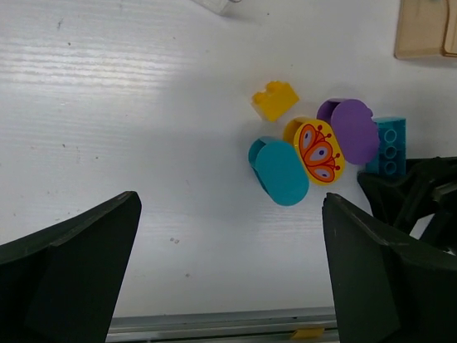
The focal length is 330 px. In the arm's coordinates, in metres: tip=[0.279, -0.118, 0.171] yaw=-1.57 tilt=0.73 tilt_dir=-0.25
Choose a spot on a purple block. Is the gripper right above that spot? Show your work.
Purple block: at (348, 115)
Where the gripper would land: (194, 152)
Gap right in the image ≈ 0.134 m
Gap up in the image ≈ 0.035 m
Image right, in the arm's axes = (cos(yaw), sin(yaw)) = (cos(-1.57), sin(-1.57)) = (0.001, -1.000)
Image up, in the arm's axes = (-sin(yaw), cos(yaw)) = (1.000, 0.001)
Move = gap right * image right + gap up * image up = 0.134 * (0.001, -1.000) + 0.035 * (1.000, 0.001) = (0.035, -0.134) m
Goal = tip + move = (0.279, -0.118) + (0.035, -0.134) = (0.314, -0.252) m
Length of the move = sqrt(0.035^2 + (-0.134)^2) = 0.138 m
Lined up (within 0.02 m)? 0.138 >= 0.02, so no
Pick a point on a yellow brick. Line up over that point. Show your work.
Yellow brick: at (271, 103)
Where the gripper would land: (194, 152)
Gap right in the image ≈ 0.062 m
Gap up in the image ≈ 0.045 m
Image right, in the arm's axes = (cos(yaw), sin(yaw)) = (cos(-1.57), sin(-1.57)) = (0.001, -1.000)
Image up, in the arm's axes = (-sin(yaw), cos(yaw)) = (1.000, 0.001)
Move = gap right * image right + gap up * image up = 0.062 * (0.001, -1.000) + 0.045 * (1.000, 0.001) = (0.045, -0.062) m
Goal = tip + move = (0.279, -0.118) + (0.045, -0.062) = (0.324, -0.180) m
Length of the move = sqrt(0.045^2 + (-0.062)^2) = 0.077 m
Lined up already (within 0.02 m)? 0.077 >= 0.02, so no
